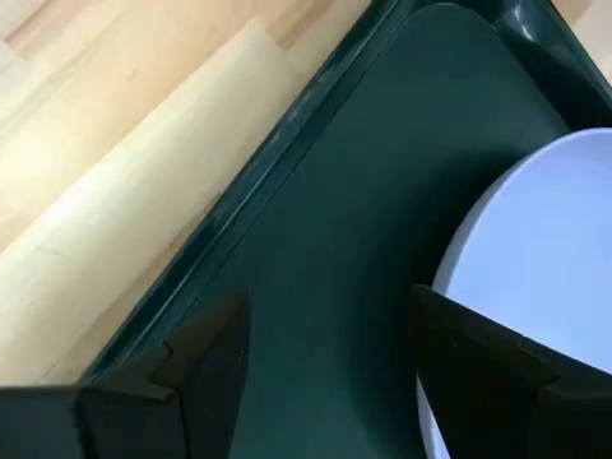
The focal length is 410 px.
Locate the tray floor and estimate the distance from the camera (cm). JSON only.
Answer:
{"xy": [362, 230], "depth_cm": 21.1}

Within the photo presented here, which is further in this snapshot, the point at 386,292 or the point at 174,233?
the point at 386,292

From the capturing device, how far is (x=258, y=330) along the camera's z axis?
0.19 meters

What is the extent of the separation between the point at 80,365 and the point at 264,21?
0.564 ft

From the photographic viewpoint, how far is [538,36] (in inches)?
9.54

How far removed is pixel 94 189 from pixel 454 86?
0.19 m

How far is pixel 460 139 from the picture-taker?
0.23m

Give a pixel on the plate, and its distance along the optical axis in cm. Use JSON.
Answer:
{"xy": [592, 255], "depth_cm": 27.4}

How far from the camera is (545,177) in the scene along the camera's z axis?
0.813 feet

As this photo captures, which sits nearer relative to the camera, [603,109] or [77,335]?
[77,335]

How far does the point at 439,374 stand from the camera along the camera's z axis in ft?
0.28

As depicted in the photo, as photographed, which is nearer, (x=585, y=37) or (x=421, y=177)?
(x=421, y=177)

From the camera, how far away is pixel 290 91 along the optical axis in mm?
198

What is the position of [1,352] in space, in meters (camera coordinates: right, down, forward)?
(-0.118, 0.048, 0.154)

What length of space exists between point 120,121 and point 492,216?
0.20 metres

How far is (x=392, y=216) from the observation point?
0.716 ft

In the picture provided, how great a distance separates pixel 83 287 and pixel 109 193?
4.0cm

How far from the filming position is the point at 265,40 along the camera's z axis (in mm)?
193

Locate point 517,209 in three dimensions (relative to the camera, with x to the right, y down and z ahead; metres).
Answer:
(0.122, -0.011, 0.244)
